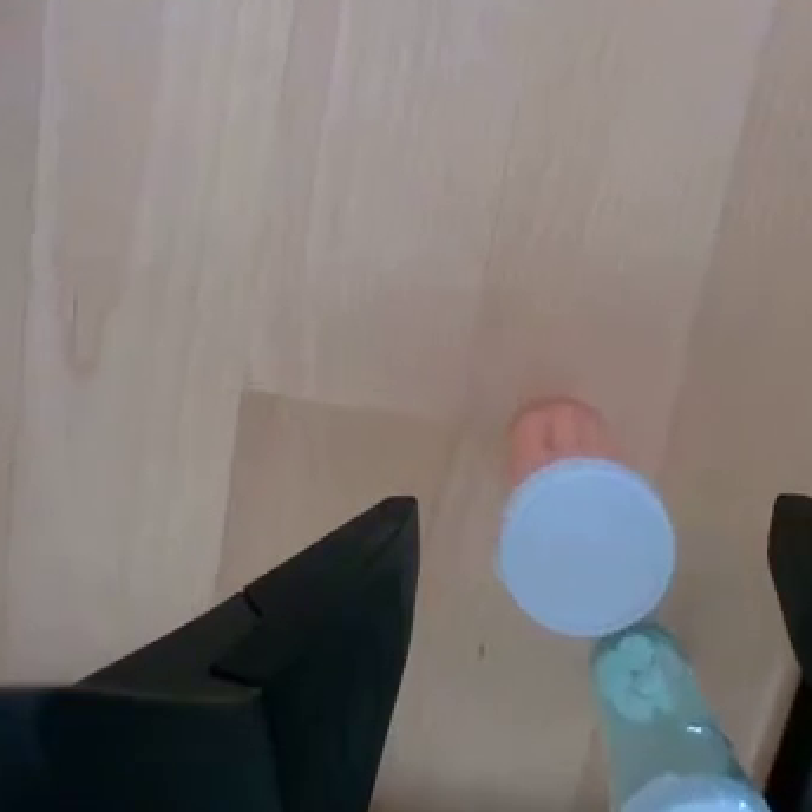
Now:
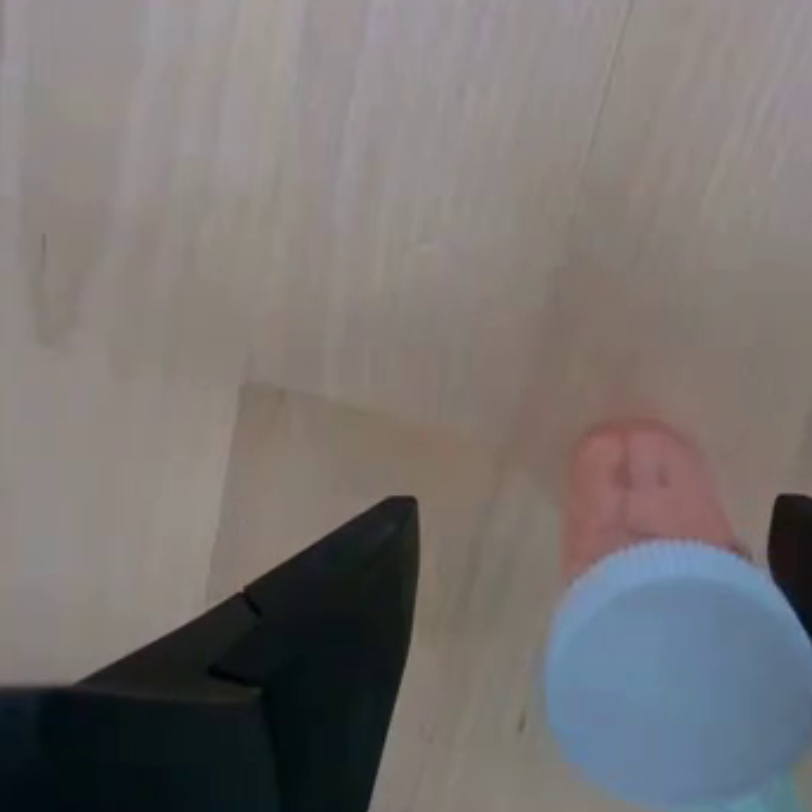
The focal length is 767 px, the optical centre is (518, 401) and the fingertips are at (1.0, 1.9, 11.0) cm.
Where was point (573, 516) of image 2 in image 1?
[513, 472]
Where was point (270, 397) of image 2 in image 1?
[264, 403]
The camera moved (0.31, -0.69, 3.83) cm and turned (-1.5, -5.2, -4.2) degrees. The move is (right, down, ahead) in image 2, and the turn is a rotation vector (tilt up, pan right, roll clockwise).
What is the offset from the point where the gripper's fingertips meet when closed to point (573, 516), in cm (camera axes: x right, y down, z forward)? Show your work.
In image 1: (513, 472)
Lens distortion: small
With the camera's turn undone = (513, 472) rotated by (1.5, 5.2, 4.2) degrees = (578, 454)
Disparity in y = 454 - 516 = -62 px
Pixels from centre = 454 - 401 = 53 px
Depth = (focal length * move down - pixels from centre * move ahead) / disparity = (767 * (-0.69) - 53 * 3.83) / (-62) = (-529.23 - 202.99) / (-62) = -732.22 / (-62) = 11.8 cm
Right of the camera = (x - centre x) * depth / focal length = (573 - 518) * 11.8 / 767 = 0.8 cm
Down from the camera = (y - centre y) * depth / focal length = (516 - 401) * 11.8 / 767 = 1.8 cm
From the fingertips = (right, down, depth) - fingertips = (0.8, 1.8, 11.8) - (1.0, 1.9, 11.0) = (-0.2, -0.1, 0.8) cm
Is that point where the fingertips would close? maybe
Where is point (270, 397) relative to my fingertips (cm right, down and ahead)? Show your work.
In image 1: (264, 403)
Lens distortion: small
With the camera's turn undone = (264, 403) rotated by (1.5, 5.2, 4.2) degrees = (340, 367)
Disparity in x = 340 - 270 = 70 px
Pixels from centre = 340 - 518 = -178 px
Depth = (focal length * move right - pixels from centre * move ahead) / disparity = (767 * 0.31 - (-178) * 3.83) / 70 = (237.77 - (-681.74)) / 70 = 919.51 / 70 = 13.1 cm
Right of the camera = (x - centre x) * depth / focal length = (270 - 518) * 13.1 / 767 = -4.2 cm
Down from the camera = (y - centre y) * depth / focal length = (397 - 401) * 13.1 / 767 = -0.1 cm
From the fingertips = (right, down, depth) - fingertips = (-4.2, -0.1, 13.1) - (1.0, 1.9, 11.0) = (-5.2, -2.0, 2.1) cm
Is that point where the fingertips would close? no
